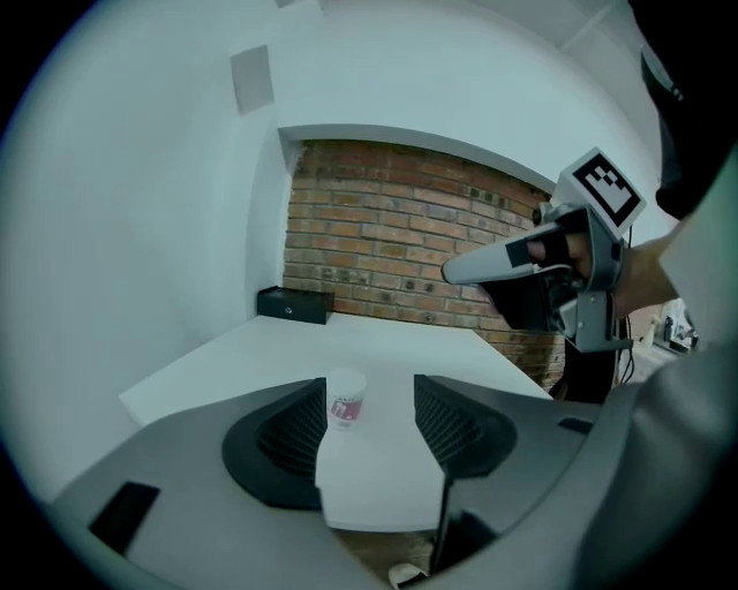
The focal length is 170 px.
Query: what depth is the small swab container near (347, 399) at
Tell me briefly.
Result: Maybe 185 millimetres.
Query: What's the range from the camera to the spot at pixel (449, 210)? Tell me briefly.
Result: About 595 millimetres from the camera.
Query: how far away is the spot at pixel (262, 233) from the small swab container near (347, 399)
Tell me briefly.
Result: roughly 565 millimetres
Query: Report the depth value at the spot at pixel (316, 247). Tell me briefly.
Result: About 632 millimetres from the camera.
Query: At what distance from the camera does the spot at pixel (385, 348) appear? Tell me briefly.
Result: About 446 millimetres.
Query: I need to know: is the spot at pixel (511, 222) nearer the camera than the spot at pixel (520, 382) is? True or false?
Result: false
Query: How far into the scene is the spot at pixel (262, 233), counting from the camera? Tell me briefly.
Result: Roughly 507 millimetres.
